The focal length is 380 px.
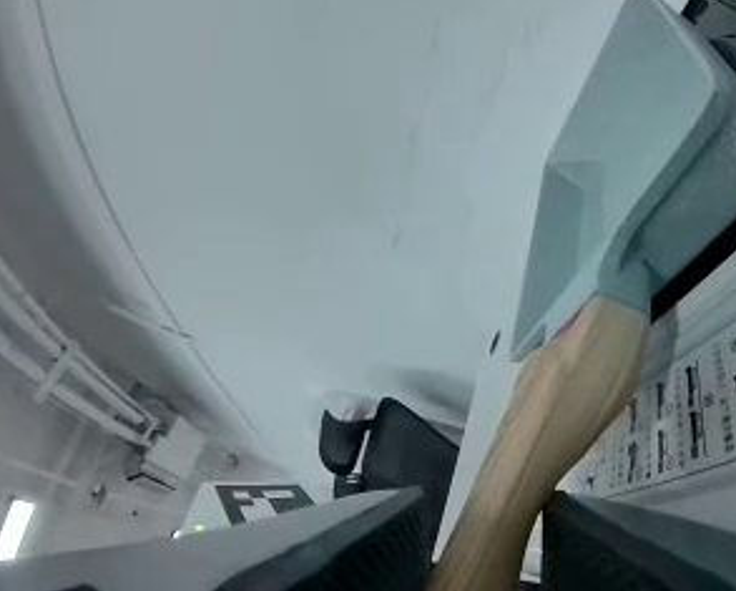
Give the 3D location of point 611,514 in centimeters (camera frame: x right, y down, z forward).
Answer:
(5.3, 5.1, 6.7)

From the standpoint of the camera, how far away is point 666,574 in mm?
42

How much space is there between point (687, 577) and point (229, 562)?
0.08 metres

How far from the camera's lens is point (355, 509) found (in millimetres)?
86

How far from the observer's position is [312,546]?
0.229 ft

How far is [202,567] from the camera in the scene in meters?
0.06

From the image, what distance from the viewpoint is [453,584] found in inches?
3.38

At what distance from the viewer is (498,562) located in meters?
0.09

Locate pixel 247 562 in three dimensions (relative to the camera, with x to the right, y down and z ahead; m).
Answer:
(-0.025, 0.047, 0.063)

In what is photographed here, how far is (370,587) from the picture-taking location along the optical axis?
75 mm

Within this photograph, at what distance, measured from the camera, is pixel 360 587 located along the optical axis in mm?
72

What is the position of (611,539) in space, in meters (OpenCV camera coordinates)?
(0.046, 0.051, 0.058)

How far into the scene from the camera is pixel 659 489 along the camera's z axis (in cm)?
9.3
